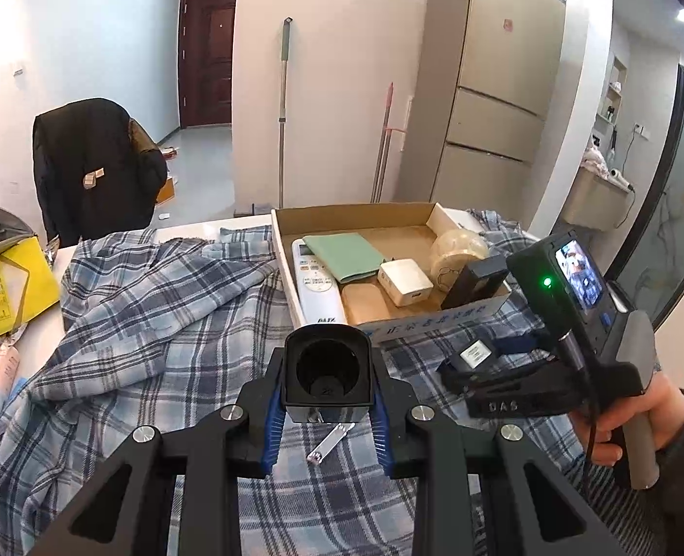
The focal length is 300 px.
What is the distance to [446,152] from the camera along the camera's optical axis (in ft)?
3.680

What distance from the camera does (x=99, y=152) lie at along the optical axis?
2.729 ft

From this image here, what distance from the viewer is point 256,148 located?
56.31 inches

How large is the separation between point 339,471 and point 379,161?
1380 mm

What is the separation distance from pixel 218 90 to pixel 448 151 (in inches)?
137.76

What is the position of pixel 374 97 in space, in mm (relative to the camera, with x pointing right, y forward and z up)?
(180, 1347, 936)

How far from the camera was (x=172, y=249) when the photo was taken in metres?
0.320

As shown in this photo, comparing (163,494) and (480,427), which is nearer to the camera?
(163,494)

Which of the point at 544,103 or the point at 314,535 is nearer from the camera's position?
the point at 314,535

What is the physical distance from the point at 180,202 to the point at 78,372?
2048 mm

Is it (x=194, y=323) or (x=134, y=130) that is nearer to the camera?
(x=194, y=323)

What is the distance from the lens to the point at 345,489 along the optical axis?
0.564 feet

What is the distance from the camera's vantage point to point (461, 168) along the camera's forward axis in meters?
1.172

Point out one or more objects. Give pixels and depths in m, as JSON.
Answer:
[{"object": "plaid cloth", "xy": [132, 340], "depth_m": 0.217}, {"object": "black cup-shaped holder", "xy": [327, 369], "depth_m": 0.111}]

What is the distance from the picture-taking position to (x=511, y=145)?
1.100 m

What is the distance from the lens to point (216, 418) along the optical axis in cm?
7.0

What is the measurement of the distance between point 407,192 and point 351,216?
4.206 feet

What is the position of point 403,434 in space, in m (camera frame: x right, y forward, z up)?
(0.017, 0.071, -0.042)
